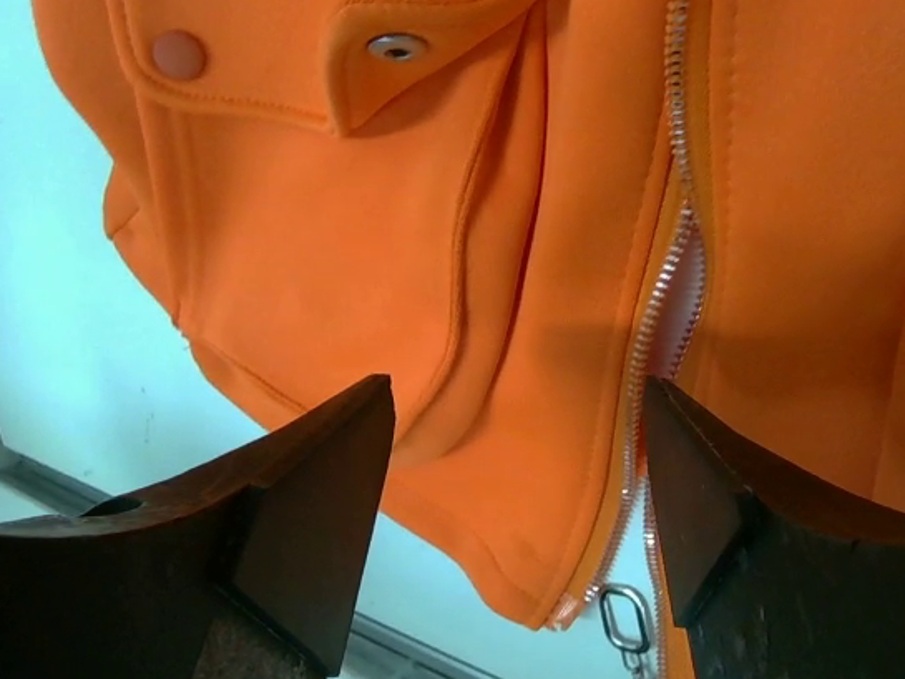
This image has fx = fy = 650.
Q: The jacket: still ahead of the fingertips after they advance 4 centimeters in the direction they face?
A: Yes.
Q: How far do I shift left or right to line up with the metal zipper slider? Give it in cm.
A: Right 3.7 centimeters.
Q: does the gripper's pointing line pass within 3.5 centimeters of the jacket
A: Yes.
